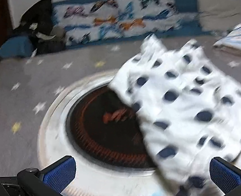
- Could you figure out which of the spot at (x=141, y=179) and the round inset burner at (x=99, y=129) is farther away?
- Probably the round inset burner at (x=99, y=129).
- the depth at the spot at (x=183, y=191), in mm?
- Roughly 179 mm from the viewpoint.
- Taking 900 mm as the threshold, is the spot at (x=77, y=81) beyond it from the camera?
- No
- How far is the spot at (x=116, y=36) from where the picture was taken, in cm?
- The camera is 173.6 cm from the spot at (x=116, y=36).
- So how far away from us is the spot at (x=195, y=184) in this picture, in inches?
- Close to 6.6 in.
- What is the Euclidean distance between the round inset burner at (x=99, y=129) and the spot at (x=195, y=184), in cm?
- Just about 17.3 cm.
